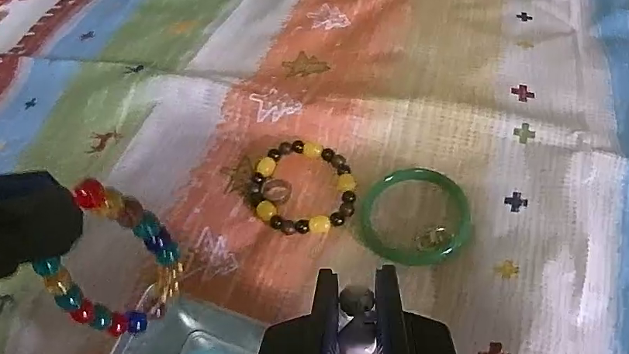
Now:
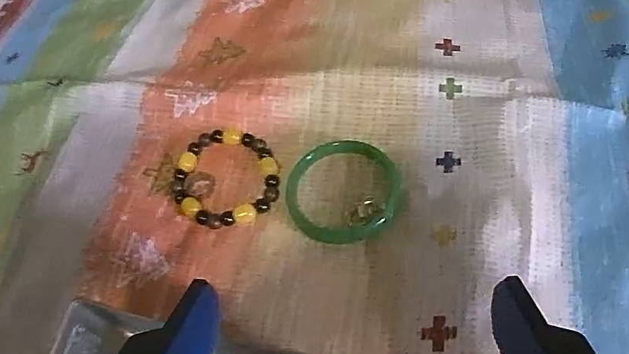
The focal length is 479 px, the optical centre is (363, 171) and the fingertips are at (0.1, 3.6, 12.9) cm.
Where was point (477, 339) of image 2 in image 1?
out of view
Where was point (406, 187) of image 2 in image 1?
[475, 220]
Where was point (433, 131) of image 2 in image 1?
[504, 171]
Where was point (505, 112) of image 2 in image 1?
[571, 163]
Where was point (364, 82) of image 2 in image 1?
[445, 116]
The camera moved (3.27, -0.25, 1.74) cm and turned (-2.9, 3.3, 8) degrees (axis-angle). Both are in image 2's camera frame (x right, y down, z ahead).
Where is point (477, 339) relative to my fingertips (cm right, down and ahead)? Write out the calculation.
Same point in image 1: out of view, so can't triangulate
Estimated depth ≈ 23.6 cm
Right of the camera ≈ 6.0 cm
Down from the camera ≈ 8.9 cm
From the fingertips = (right, down, depth) - fingertips = (6.0, 8.9, 23.6) - (0.1, 3.6, 12.9) = (5.9, 5.3, 10.7) cm
Would closing now pinch that exact spot? no
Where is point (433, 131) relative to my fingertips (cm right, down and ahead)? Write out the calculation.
Same point in image 1: (504, 171)
Lens distortion: too large to triangulate
Estimated depth ≈ 32.2 cm
Right of the camera = (x - centre x) × depth / focal length = (433 - 363) × 32.2 / 479 = 4.7 cm
Down from the camera = (y - centre y) × depth / focal length = (131 - 171) × 32.2 / 479 = -2.7 cm
From the fingertips = (right, down, depth) - fingertips = (4.7, -2.7, 32.2) - (0.1, 3.6, 12.9) = (4.6, -6.3, 19.3) cm
Would closing now pinch that exact spot? no
